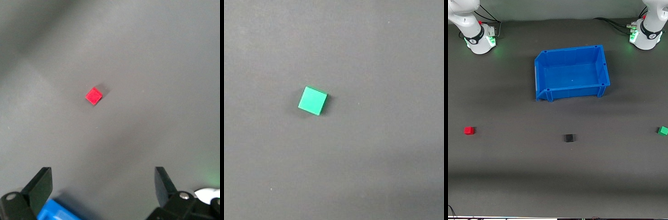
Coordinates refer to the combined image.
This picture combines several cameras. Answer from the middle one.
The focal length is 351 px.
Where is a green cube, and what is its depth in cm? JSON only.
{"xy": [314, 100], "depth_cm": 54.6}
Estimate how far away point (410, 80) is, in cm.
56.4
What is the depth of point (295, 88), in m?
0.574
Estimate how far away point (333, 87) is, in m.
0.571
